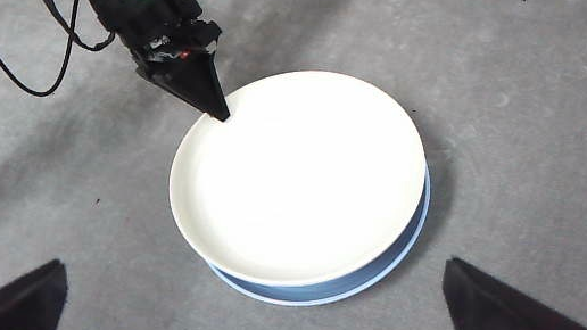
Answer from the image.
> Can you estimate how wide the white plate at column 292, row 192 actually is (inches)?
7.9 inches
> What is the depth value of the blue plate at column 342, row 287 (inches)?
14.6 inches
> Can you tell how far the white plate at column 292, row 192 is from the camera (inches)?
16.6 inches
